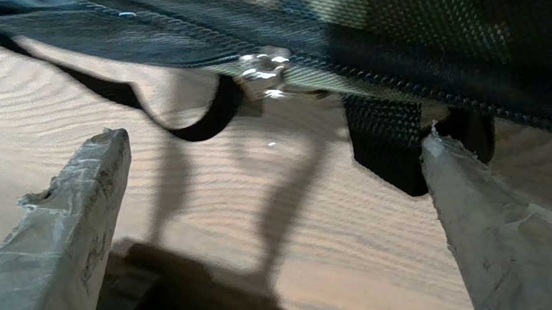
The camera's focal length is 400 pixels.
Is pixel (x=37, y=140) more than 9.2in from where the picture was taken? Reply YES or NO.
YES
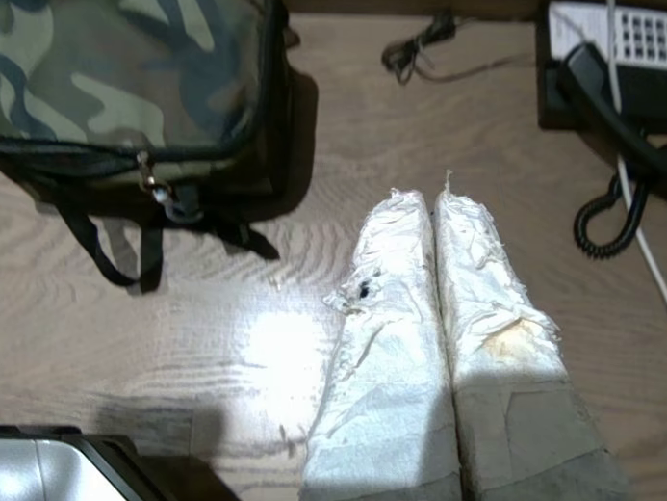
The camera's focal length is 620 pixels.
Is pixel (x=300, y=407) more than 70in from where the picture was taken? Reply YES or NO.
NO
